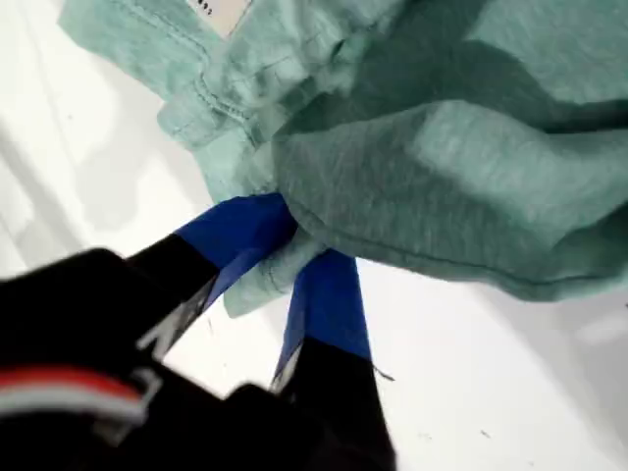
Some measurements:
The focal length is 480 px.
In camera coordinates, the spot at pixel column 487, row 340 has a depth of 19 cm.
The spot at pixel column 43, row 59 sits 23 cm from the camera.
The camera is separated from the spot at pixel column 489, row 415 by 21 cm.
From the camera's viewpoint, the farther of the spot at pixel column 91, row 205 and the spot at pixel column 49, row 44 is the spot at pixel column 91, row 205.
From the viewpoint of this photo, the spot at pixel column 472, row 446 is 22 cm away.
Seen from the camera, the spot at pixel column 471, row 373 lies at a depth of 20 cm.
